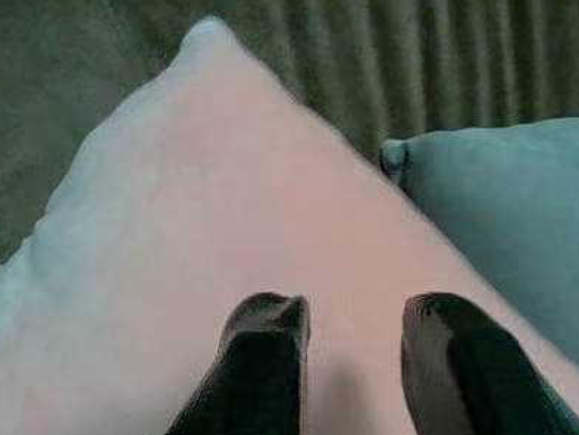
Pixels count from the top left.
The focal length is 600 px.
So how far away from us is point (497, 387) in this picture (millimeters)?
Somewhere near 67 mm.
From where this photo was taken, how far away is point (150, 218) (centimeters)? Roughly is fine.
22 cm.
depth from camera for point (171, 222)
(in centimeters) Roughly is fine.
The depth is 22 cm.
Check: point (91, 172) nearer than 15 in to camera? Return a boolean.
True
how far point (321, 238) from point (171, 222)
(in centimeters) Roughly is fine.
The distance is about 5 cm.
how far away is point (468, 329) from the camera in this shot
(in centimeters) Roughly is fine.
Looks like 8 cm.
